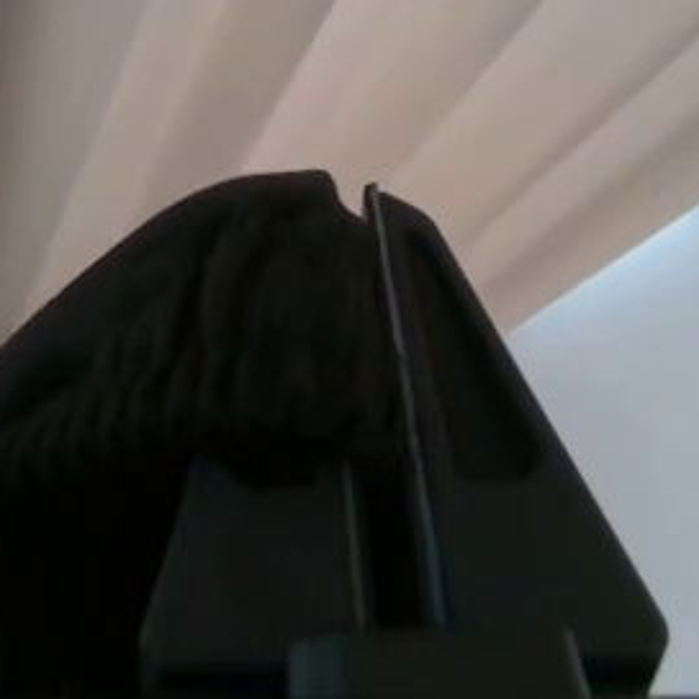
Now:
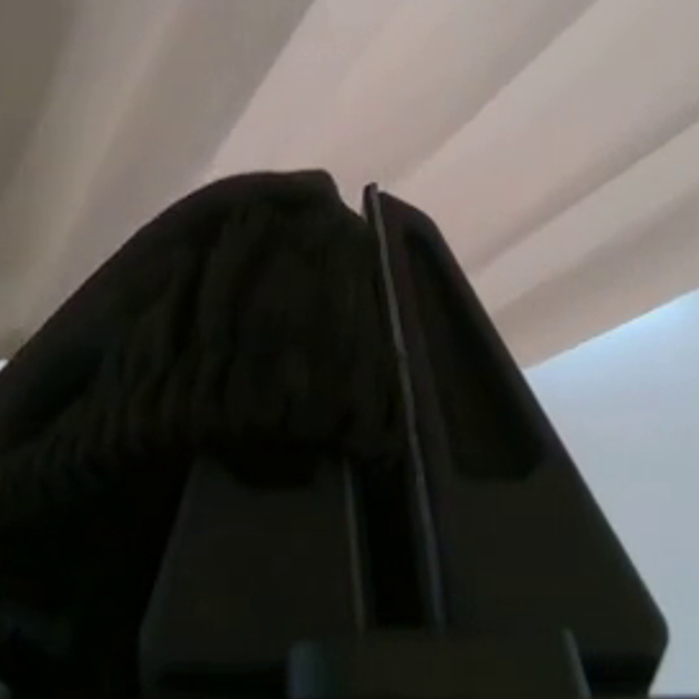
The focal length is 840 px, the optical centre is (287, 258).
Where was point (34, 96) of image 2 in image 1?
[108, 78]
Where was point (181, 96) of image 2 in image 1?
[235, 66]
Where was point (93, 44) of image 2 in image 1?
[160, 25]
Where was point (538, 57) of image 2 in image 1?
out of view
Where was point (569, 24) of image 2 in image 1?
out of view
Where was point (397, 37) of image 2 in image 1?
out of view
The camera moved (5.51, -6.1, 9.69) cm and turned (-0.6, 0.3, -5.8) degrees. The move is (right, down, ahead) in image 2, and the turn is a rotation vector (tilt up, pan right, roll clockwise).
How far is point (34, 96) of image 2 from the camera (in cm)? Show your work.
Same point in image 1: (108, 78)
Lens distortion: small
Without the rotation = (108, 78) rotated by (0.6, -0.3, 5.8) degrees = (123, 51)
Disparity in x = 123 - 34 = 89 px
Pixels from centre = 123 - 287 = -164 px
Depth = (focal length * move right - pixels from centre * move ahead) / disparity = (840 * 5.51 - (-164) * 9.69) / 89 = (4628.4 - (-1589.16)) / 89 = 6217.56 / 89 = 69.9 cm
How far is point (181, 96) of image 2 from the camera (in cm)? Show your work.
Same point in image 1: (235, 66)
Lens distortion: small
Without the rotation = (235, 66) rotated by (0.6, -0.3, 5.8) degrees = (251, 52)
Disparity in x = 251 - 181 = 70 px
Pixels from centre = 251 - 287 = -36 px
Depth = (focal length * move right - pixels from centre * move ahead) / disparity = (840 * 5.51 - (-36) * 9.69) / 70 = (4628.4 - (-348.84)) / 70 = 4977.24 / 70 = 71.1 cm
